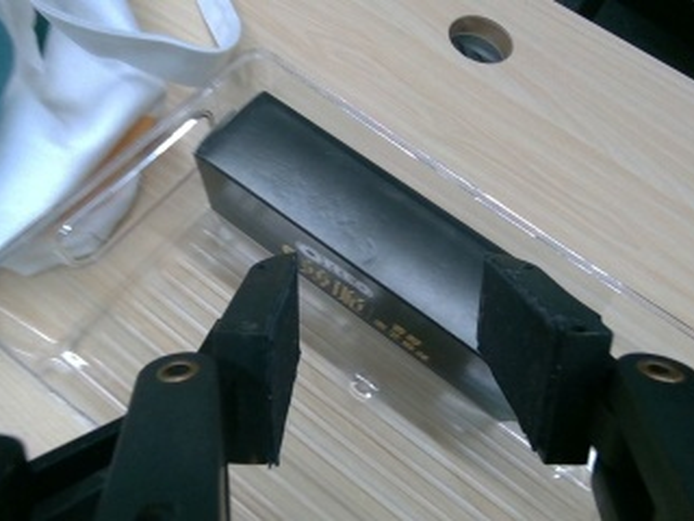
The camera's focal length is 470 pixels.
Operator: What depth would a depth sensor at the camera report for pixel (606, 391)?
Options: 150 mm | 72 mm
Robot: 72 mm
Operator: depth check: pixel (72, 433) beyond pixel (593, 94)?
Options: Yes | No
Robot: No
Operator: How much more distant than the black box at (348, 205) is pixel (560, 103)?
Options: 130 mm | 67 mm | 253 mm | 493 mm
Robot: 130 mm
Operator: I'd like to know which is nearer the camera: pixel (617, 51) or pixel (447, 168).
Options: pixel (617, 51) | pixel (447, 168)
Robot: pixel (447, 168)
